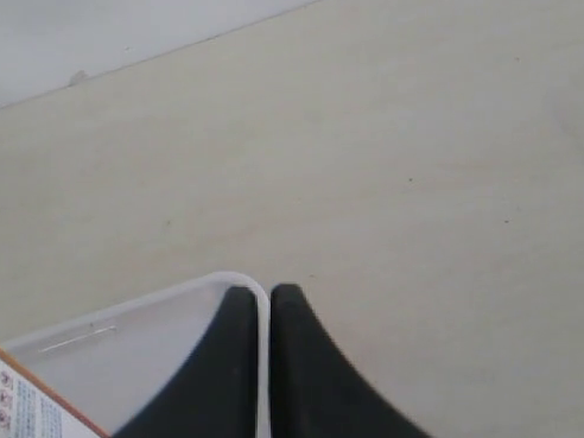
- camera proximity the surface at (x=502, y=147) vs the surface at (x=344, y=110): surface at (x=502, y=147)
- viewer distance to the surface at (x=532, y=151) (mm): 323
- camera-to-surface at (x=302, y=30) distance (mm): 493
